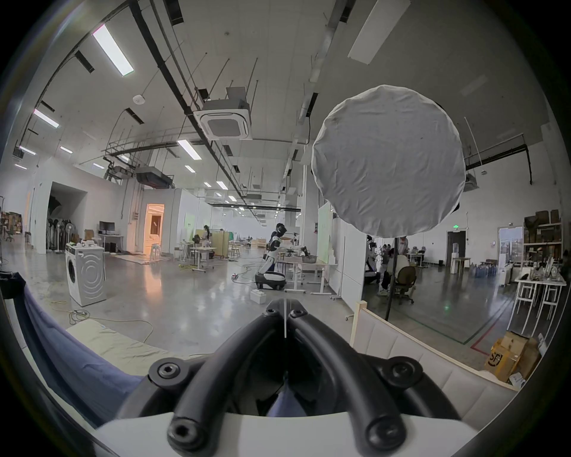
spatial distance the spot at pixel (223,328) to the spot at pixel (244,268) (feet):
13.3
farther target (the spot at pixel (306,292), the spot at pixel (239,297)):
spot at pixel (306,292)
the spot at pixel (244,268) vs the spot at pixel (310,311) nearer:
spot at pixel (310,311)
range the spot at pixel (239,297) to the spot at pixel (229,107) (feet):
11.6
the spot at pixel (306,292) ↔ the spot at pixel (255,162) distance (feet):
20.3
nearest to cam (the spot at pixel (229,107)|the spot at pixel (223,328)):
spot at pixel (223,328)
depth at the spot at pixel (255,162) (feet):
24.4
